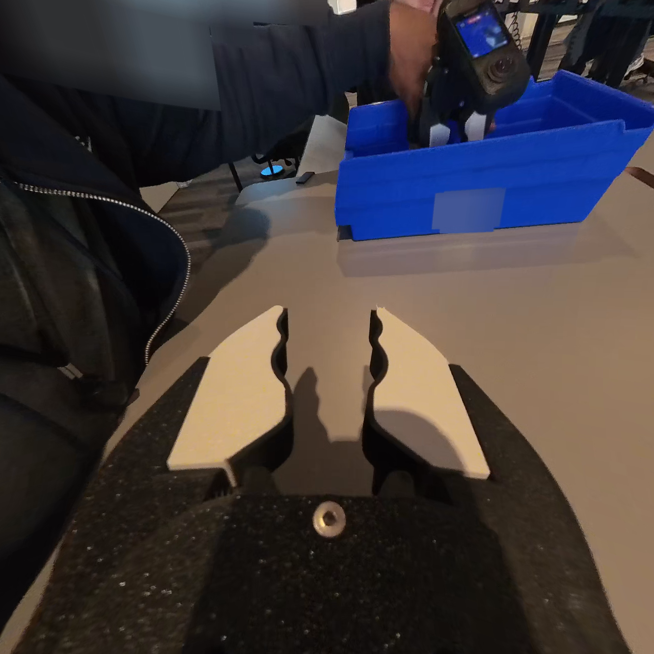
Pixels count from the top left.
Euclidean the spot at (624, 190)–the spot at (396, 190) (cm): 29.6
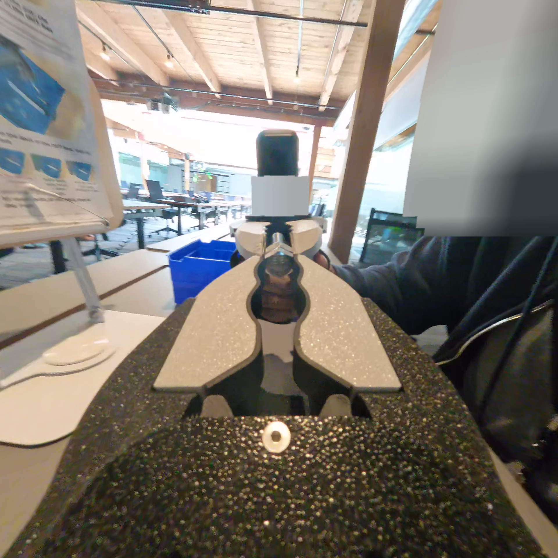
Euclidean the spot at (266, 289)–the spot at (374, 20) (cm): 217.8
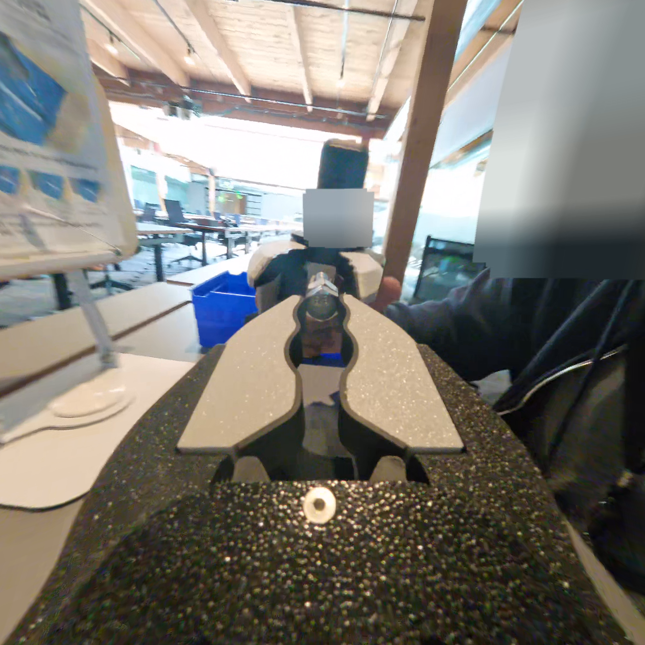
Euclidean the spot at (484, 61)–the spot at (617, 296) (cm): 498.7
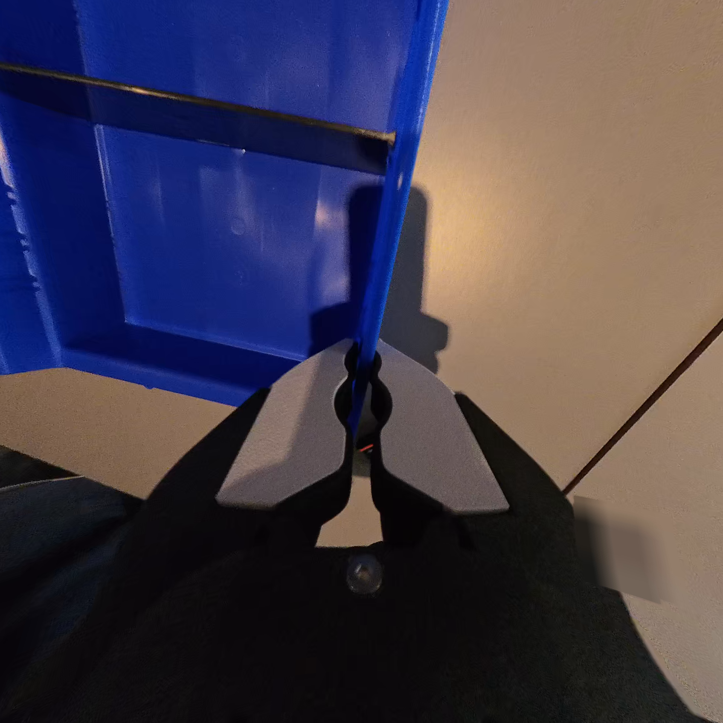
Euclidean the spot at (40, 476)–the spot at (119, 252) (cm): 36.6
